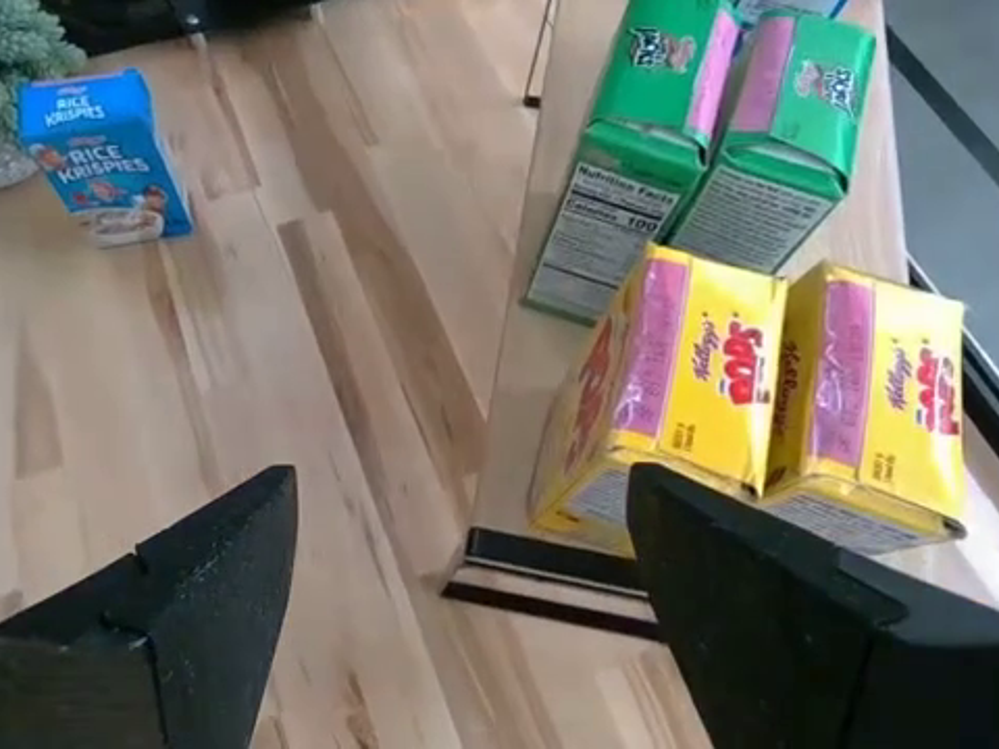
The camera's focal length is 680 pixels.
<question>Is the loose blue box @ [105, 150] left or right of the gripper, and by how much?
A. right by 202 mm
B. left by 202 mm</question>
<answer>B</answer>
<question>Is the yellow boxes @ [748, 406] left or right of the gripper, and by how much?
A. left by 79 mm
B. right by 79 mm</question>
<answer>B</answer>
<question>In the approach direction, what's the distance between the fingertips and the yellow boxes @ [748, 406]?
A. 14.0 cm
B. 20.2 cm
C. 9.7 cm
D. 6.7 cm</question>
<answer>D</answer>
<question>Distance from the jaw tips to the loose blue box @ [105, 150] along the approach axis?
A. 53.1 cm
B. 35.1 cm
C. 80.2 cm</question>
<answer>B</answer>
